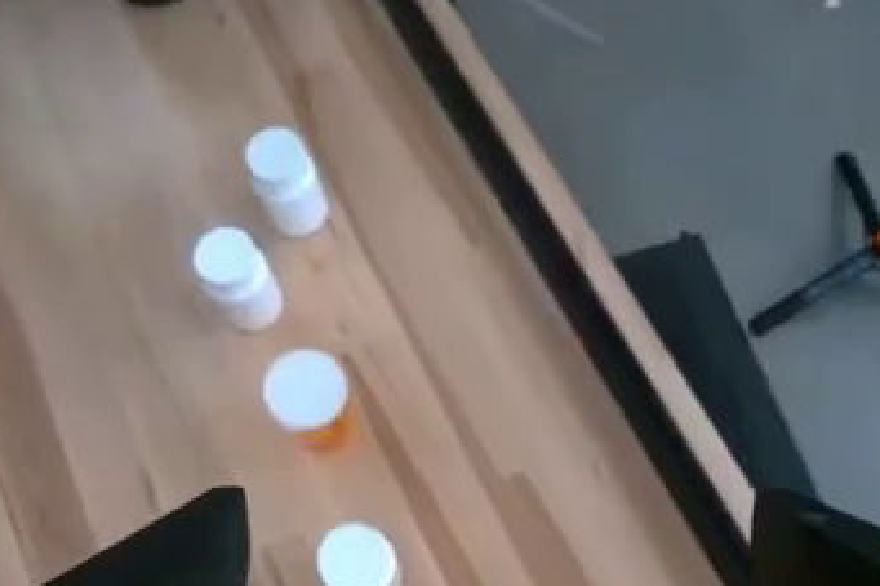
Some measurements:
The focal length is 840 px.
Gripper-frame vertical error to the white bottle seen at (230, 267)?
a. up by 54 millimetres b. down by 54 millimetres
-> b
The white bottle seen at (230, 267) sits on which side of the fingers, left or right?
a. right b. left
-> b
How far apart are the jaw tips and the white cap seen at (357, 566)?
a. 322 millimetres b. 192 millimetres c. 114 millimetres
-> a
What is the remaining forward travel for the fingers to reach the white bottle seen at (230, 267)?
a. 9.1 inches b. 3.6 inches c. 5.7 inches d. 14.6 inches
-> d
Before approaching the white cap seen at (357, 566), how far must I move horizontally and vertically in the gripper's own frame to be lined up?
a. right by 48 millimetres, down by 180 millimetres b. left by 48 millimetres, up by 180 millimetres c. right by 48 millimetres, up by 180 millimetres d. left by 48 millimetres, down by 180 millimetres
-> d
